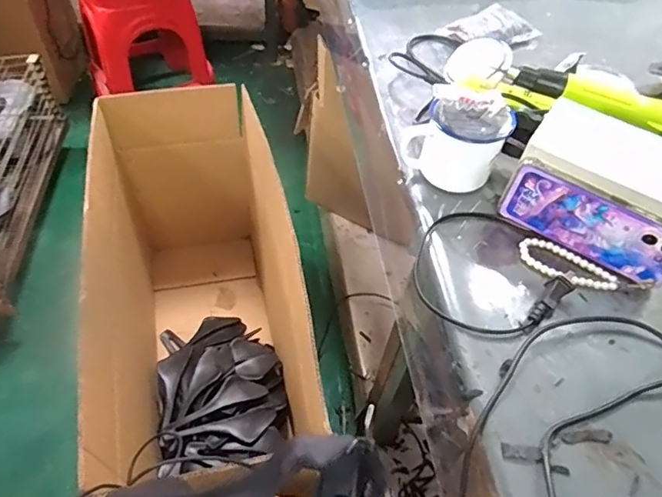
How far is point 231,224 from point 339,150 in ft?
1.324

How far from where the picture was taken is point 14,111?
4.471 ft

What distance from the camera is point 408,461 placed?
104.4 cm

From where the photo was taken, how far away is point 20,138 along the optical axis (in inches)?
54.21

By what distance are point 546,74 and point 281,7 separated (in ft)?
5.357

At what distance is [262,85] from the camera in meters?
2.000

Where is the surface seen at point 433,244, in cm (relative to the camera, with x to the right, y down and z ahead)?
(10.6, -0.4, 53.9)

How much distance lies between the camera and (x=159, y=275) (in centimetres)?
144.3

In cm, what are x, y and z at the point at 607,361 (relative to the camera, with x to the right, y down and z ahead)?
(24.6, 10.1, 46.8)

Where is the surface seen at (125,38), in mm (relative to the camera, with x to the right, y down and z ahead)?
(-628, -642, 1540)

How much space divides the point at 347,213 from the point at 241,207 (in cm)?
29.5

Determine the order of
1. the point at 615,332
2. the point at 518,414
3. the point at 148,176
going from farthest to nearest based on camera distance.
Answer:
1. the point at 148,176
2. the point at 615,332
3. the point at 518,414

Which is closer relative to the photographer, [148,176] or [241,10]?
[148,176]

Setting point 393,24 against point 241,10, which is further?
point 241,10

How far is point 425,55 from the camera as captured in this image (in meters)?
0.771

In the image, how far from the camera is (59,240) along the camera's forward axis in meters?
1.471

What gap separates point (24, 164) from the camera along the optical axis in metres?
1.388

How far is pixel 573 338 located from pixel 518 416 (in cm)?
10.3

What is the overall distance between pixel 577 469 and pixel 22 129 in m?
1.526

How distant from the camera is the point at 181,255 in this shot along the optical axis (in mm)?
1480

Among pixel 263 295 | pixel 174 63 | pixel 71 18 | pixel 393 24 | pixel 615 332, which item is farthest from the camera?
pixel 174 63

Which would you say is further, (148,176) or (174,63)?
(174,63)

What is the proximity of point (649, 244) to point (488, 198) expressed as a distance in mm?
174
